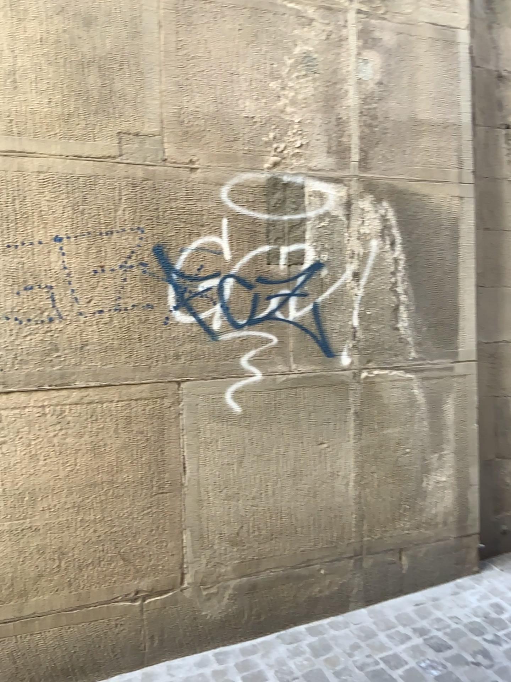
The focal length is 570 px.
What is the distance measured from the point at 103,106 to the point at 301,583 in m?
2.24

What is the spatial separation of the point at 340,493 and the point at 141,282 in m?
1.35

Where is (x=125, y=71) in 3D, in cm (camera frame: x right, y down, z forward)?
(-53, -107, 227)

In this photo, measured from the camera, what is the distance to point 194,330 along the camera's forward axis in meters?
2.41

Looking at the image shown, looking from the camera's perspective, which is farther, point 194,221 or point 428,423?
point 428,423

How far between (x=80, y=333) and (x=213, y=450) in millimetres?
750

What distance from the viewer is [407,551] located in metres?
2.83

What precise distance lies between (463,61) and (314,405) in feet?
6.05

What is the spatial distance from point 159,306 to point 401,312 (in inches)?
46.1

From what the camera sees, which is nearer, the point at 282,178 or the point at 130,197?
the point at 130,197

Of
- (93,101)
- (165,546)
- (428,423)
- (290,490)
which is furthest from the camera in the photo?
(428,423)

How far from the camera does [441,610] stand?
2.68m

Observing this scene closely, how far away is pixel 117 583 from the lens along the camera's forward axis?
7.72 ft

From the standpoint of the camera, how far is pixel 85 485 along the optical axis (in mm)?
2291

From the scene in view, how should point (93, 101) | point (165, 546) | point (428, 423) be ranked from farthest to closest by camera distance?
point (428, 423) > point (165, 546) > point (93, 101)

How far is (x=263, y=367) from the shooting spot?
2523mm

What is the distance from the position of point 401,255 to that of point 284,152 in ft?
2.45

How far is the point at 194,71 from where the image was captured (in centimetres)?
236

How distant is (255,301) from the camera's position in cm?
250

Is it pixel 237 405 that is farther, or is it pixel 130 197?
pixel 237 405

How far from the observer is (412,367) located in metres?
2.78

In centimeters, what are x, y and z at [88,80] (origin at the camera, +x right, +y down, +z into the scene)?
(-66, -101, 222)

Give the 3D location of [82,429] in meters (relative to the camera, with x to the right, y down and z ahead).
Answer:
(-0.70, 0.36, 2.28)
